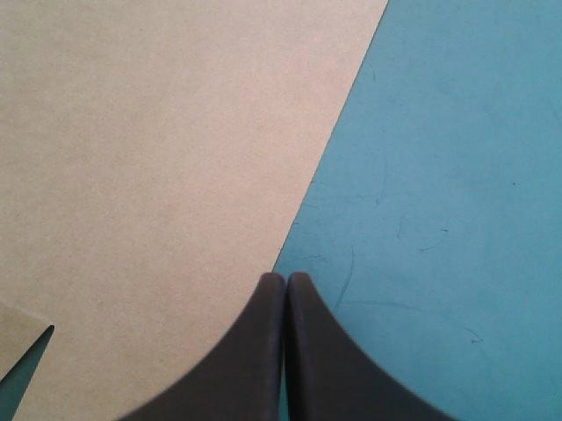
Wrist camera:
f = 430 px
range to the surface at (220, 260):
25 centimetres
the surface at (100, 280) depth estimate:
25 centimetres
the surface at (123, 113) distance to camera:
27 centimetres
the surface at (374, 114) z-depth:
28 centimetres
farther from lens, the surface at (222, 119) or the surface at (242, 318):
The surface at (222, 119)
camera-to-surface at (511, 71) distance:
28 centimetres
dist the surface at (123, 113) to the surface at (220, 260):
11 centimetres
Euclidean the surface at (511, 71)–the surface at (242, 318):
27 centimetres
